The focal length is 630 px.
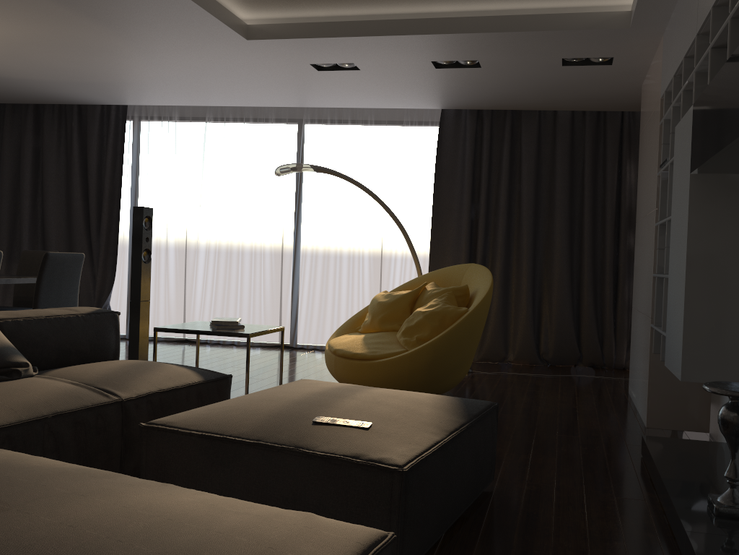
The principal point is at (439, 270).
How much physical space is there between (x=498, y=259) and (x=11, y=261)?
5322 mm

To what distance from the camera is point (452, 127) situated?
6361 millimetres

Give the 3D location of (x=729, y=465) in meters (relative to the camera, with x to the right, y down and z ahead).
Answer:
(1.08, 0.72, 2.37)

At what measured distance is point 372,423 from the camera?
225 cm

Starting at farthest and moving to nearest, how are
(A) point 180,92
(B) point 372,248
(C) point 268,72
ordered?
(B) point 372,248, (A) point 180,92, (C) point 268,72

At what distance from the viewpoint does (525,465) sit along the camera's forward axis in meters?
3.20

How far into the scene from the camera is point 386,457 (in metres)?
1.97

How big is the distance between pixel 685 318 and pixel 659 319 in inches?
37.9

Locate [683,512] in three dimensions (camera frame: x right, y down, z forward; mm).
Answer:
(907, 896, 2366)

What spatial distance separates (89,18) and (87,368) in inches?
98.9

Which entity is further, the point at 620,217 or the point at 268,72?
the point at 620,217

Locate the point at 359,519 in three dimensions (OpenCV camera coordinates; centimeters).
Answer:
(-25, 75, 193)

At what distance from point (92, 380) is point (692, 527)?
98.2 inches

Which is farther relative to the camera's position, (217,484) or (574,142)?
(574,142)

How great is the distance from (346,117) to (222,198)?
1619 millimetres

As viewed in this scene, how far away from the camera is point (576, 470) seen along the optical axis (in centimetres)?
315

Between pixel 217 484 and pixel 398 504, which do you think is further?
pixel 217 484

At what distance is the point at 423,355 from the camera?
4.01 meters

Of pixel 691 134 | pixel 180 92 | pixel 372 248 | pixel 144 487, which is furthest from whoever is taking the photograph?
pixel 372 248

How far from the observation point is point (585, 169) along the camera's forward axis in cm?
616

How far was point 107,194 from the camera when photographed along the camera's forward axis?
6.88m

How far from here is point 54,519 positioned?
1335mm

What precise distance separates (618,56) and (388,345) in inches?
102
